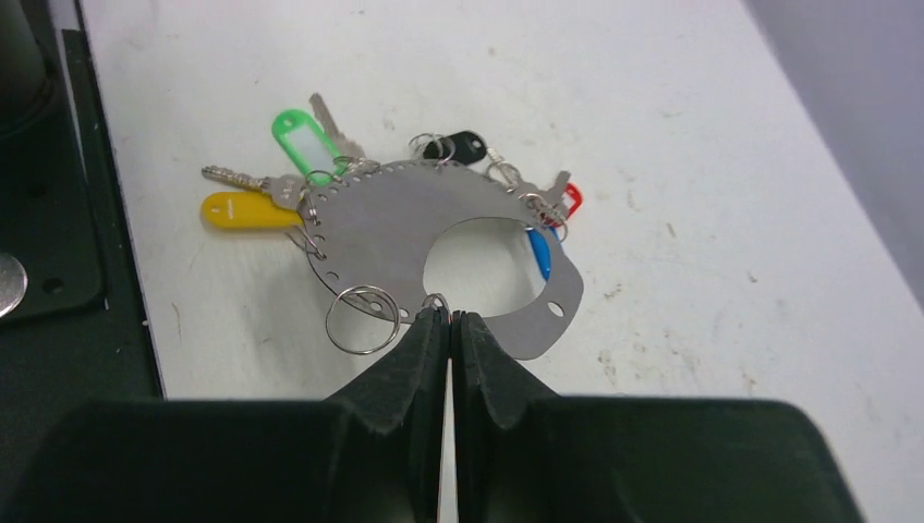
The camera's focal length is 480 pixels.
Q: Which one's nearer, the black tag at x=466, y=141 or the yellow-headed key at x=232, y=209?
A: yellow-headed key
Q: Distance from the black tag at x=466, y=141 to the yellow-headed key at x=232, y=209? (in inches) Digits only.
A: 5.6
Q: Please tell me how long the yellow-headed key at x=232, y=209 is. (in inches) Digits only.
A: 1.6
